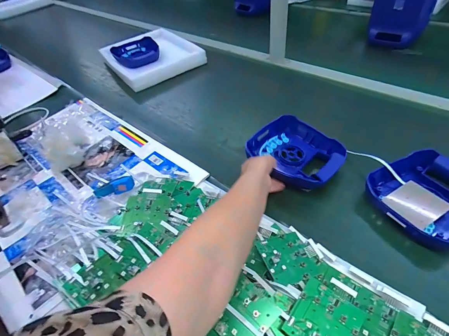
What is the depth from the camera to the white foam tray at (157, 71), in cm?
102.6
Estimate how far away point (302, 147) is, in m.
0.557
